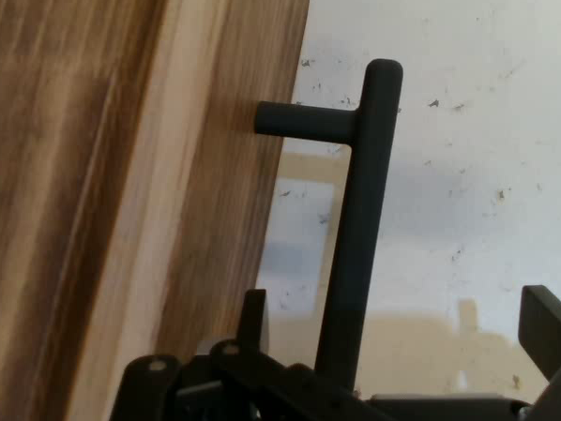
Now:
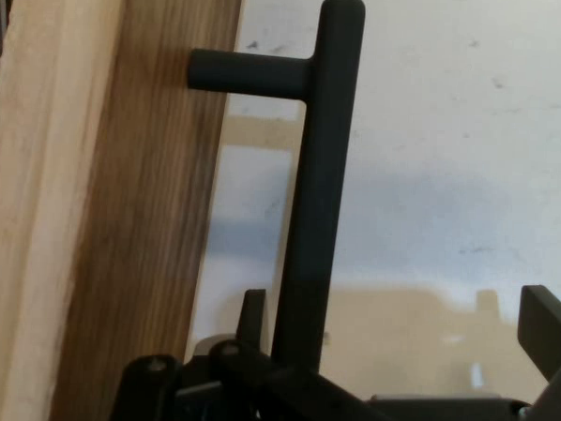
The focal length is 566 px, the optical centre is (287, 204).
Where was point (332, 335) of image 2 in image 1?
[521, 377]
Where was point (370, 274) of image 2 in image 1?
hidden
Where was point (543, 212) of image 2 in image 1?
out of view
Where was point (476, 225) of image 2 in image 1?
out of view
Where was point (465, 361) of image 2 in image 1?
out of view
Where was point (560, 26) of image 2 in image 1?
out of view
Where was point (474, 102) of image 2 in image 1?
out of view
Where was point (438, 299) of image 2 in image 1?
out of view
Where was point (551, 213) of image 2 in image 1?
out of view
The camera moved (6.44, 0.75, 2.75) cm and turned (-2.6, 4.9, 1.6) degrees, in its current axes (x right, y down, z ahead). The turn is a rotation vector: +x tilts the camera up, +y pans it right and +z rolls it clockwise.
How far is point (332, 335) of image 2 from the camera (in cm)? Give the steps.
Same point in image 1: (521, 377)
Lens distortion: small
Corrected for the turn = (521, 377) rotated by (2.6, -4.9, -1.6) degrees = (468, 339)
Shift in x = 468 - 332 = 136 px
Pixels from centre = 468 - 287 = 181 px
Depth = (focal length * move right - pixels from centre * move ahead) / shift = (566 * 6.44 - 181 * 2.75) / 136 = (3645.04 - 497.75) / 136 = 3147.29 / 136 = 23.1 cm
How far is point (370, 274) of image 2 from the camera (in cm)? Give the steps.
Same point in image 1: hidden, so can't triangulate
Depth: about 23.8 cm
